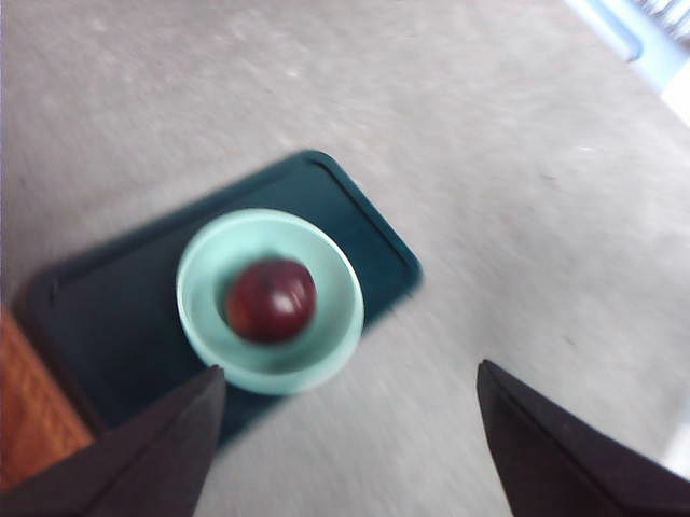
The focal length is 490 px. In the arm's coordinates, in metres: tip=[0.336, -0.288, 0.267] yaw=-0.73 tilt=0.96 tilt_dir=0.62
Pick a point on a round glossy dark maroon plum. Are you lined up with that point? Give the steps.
Round glossy dark maroon plum: at (272, 296)
Where the gripper would land if it went straight down: (241, 496)
Gap right in the picture ≈ -0.001 m
Gap up in the picture ≈ 0.116 m
Picture right, in the arm's axes = (cos(yaw), sin(yaw)) = (cos(-0.73), sin(-0.73)) = (0.745, -0.667)
Picture up, in the arm's axes = (-sin(yaw), cos(yaw)) = (0.667, 0.745)
Move = gap right × picture right + gap up × picture up = -0.001 × (0.745, -0.667) + 0.116 × (0.667, 0.745) = (0.077, 0.087) m
New position = tip + move = (0.336, -0.288) + (0.077, 0.087) = (0.413, -0.201) m
Distance to move = √(0.077² + 0.087²) = 0.116 m
Lined up (within 0.02 m)? 0.116 ≥ 0.02, so no
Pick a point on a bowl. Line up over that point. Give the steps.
Bowl: at (240, 237)
Where the gripper would land if it went straight down: (241, 496)
Gap right in the picture ≈ -0.027 m
Gap up in the picture ≈ 0.161 m
Picture right, in the arm's axes = (cos(yaw), sin(yaw)) = (cos(-0.73), sin(-0.73)) = (0.745, -0.667)
Picture up, in the arm's axes = (-sin(yaw), cos(yaw)) = (0.667, 0.745)
Move = gap right × picture right + gap up × picture up = -0.027 × (0.745, -0.667) + 0.161 × (0.667, 0.745) = (0.087, 0.138) m
New position = tip + move = (0.336, -0.288) + (0.087, 0.138) = (0.423, -0.150) m
Distance to move = √(0.087² + 0.138²) = 0.163 m
Lined up to begin with (within 0.02 m)? 0.163 ≥ 0.02, so no
